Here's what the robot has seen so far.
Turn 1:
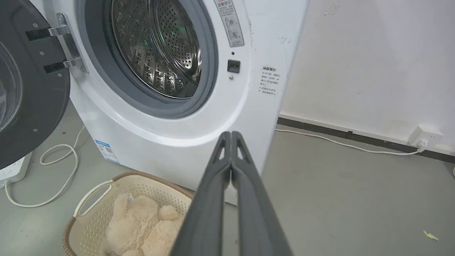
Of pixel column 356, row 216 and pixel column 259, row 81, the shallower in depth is pixel column 259, row 81.
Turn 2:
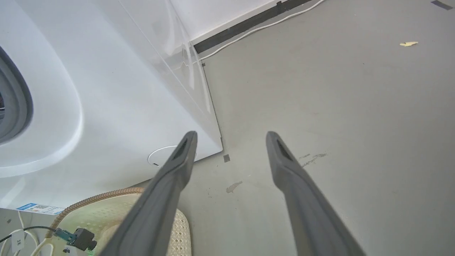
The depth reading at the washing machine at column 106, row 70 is 21.7 cm.
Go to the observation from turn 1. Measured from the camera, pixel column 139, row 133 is 51.1 cm away.
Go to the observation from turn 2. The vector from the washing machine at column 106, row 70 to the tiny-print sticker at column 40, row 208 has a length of 56.7 cm.
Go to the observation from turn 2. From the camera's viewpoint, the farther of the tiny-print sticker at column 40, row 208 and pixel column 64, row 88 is the tiny-print sticker at column 40, row 208.
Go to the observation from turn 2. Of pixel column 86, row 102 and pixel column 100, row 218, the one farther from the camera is pixel column 100, row 218.
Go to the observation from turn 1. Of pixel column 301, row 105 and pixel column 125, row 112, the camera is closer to pixel column 125, row 112.
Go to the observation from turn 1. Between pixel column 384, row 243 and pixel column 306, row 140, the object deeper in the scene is pixel column 306, row 140.
